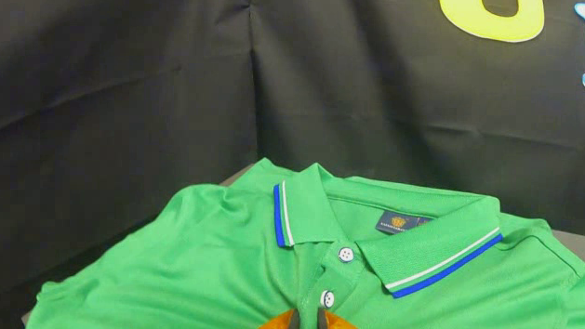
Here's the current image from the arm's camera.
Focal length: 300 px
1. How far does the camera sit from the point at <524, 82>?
57.7 cm
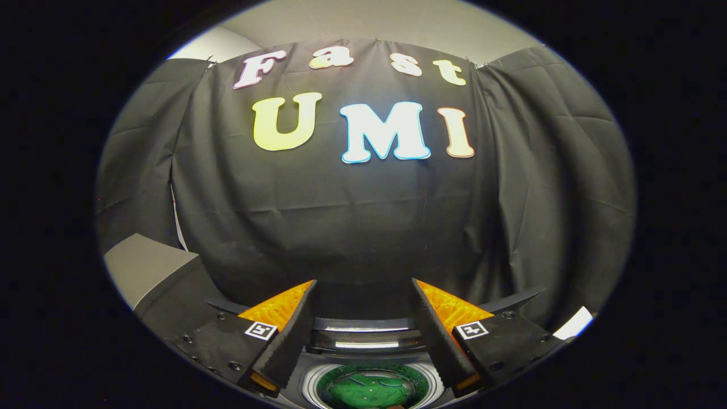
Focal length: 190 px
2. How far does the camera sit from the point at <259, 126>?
65.2 cm
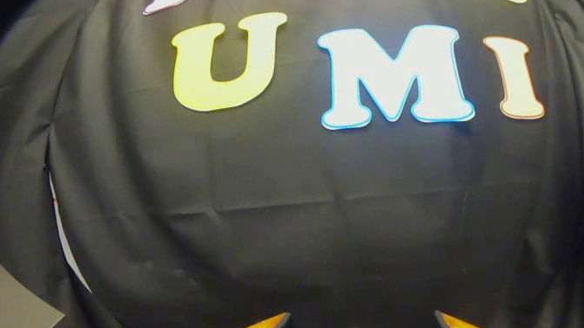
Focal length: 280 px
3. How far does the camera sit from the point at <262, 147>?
69.1 cm
